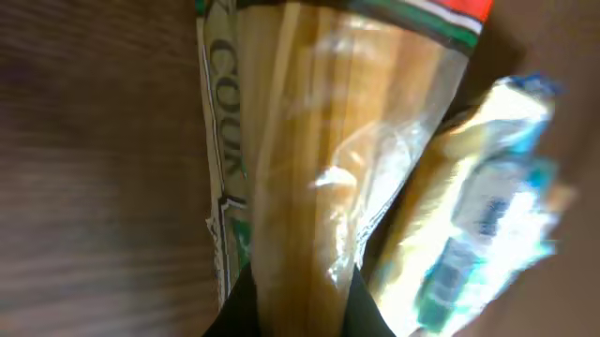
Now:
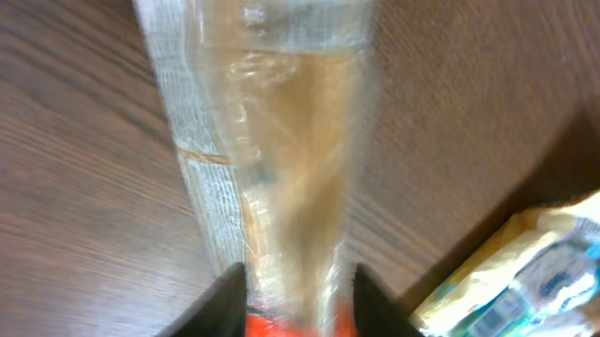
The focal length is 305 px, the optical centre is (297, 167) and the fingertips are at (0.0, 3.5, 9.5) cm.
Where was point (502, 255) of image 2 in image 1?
[423, 208]
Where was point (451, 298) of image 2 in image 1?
[393, 276]
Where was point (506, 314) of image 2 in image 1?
[458, 264]
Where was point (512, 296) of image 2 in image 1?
[457, 244]
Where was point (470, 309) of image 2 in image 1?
[421, 278]
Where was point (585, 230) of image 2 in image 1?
[500, 135]
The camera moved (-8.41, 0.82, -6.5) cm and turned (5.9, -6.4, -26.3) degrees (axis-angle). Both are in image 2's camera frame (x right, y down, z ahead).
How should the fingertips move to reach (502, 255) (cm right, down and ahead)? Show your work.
In image 1: (423, 208)
Lens distortion: small
With the camera's turn undone = (423, 208) rotated by (-5.9, 6.4, 26.3) degrees = (426, 307)
Disparity in x = 426 - 502 = -76 px
Pixels from centre = 426 - 297 = 129 px
Depth = (focal length * move right - pixels from centre * move ahead) / disparity = (305 * (-8.41) - 129 * (-6.5)) / (-76) = (-2565.05 - (-838.5)) / (-76) = -1726.55 / (-76) = 22.7 cm
Right of the camera ~ 15.4 cm
Down from the camera ~ 6.6 cm
Offset = (right, down, depth) - fingertips = (15.4, 6.6, 22.7) - (0.0, 3.5, 9.5) = (15.4, 3.1, 13.2) cm
Between the fingers? no
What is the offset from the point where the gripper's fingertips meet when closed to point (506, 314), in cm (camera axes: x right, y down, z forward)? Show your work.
In image 1: (458, 264)
Lens distortion: small
With the camera's turn undone = (458, 264) rotated by (-5.9, 6.4, 26.3) degrees = (437, 384)
Disparity in y = 384 - 314 = 70 px
Pixels from centre = 384 - 167 = 217 px
Depth = (focal length * move down - pixels from centre * move ahead) / disparity = (305 * 0.82 - 217 * (-6.5)) / 70 = (250.1 - (-1410.5)) / 70 = 1660.6 / 70 = 23.7 cm
Right of the camera ~ 16.5 cm
Down from the camera ~ 11.6 cm
Offset = (right, down, depth) - fingertips = (16.5, 11.6, 23.7) - (0.0, 3.5, 9.5) = (16.5, 8.1, 14.2) cm
Between the fingers? no
